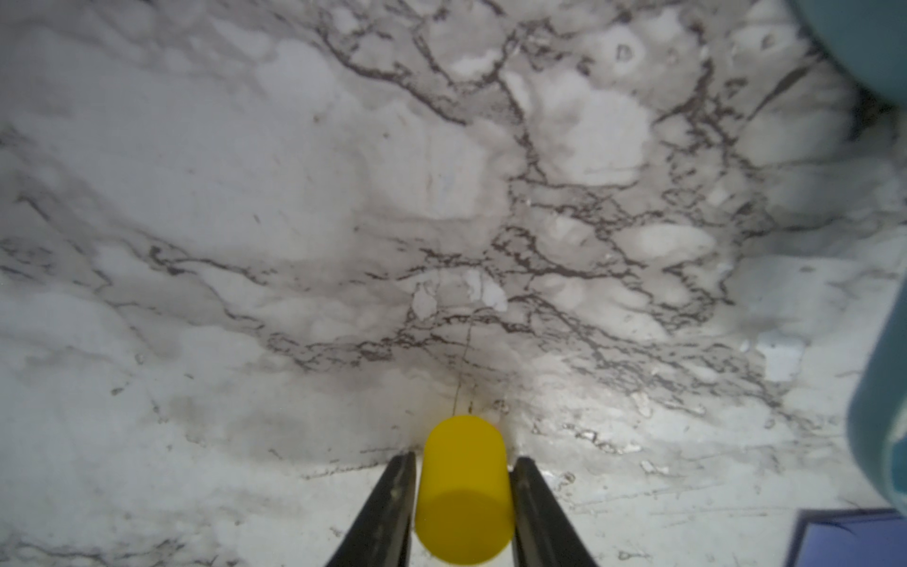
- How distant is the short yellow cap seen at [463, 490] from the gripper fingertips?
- 0.020 m.
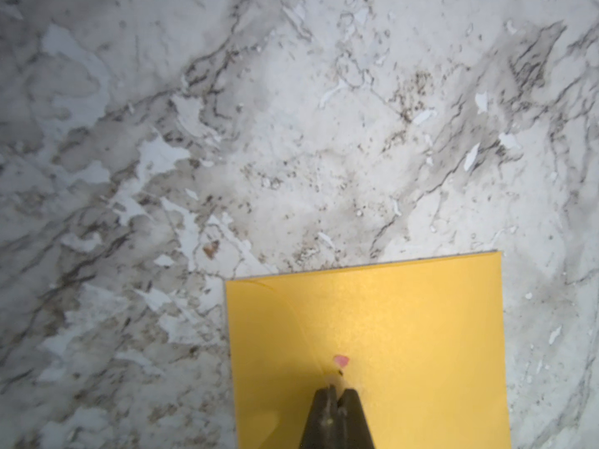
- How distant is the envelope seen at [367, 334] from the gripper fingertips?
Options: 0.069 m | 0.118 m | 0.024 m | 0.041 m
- 0.024 m
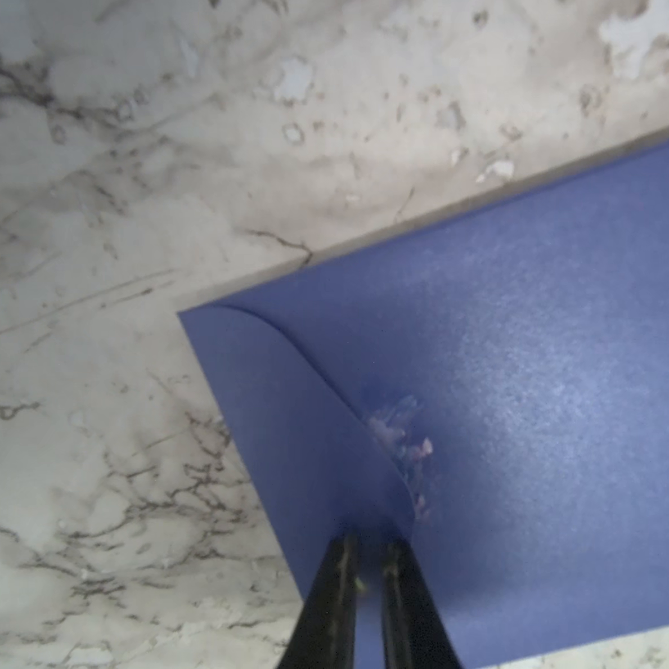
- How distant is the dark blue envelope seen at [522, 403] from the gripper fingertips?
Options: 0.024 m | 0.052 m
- 0.052 m
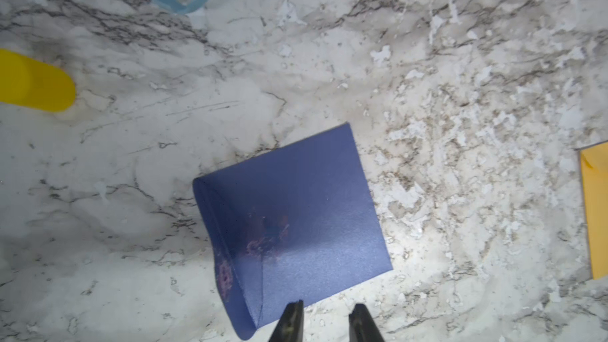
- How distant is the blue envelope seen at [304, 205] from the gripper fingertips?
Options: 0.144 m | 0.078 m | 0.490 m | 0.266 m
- 0.078 m
